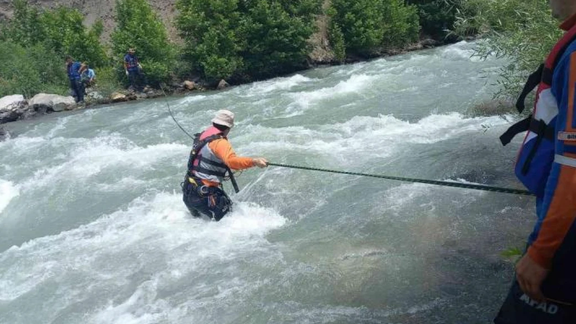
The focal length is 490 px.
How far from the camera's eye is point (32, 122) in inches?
625

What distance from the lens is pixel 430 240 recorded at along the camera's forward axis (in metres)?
5.47

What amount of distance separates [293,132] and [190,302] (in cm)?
610

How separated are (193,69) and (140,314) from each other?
54.5 feet

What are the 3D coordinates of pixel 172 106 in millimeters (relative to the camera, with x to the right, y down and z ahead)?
(-3836, -1868, 16216)

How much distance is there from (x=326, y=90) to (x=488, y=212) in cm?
967

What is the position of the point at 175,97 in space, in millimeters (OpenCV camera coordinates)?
(-4219, -2419, 18278)

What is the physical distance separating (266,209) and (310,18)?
16690 mm

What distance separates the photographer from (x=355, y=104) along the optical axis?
500 inches

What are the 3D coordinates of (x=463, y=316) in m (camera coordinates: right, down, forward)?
(1.48, 1.30, 4.08)

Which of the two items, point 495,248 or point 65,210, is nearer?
point 495,248

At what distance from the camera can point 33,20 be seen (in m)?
23.8

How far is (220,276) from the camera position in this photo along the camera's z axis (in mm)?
5296

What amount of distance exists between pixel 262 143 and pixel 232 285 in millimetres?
5069

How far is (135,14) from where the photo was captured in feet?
66.2

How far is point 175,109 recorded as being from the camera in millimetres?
15355

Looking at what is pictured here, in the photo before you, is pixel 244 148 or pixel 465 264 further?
pixel 244 148

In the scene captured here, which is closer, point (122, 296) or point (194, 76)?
point (122, 296)

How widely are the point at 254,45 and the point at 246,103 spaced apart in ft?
19.9

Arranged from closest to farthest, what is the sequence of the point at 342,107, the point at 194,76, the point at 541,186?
the point at 541,186 → the point at 342,107 → the point at 194,76

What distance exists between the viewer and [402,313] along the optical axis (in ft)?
13.9

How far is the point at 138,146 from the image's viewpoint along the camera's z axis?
11.1 meters

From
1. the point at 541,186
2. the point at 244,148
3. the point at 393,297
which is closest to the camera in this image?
the point at 541,186
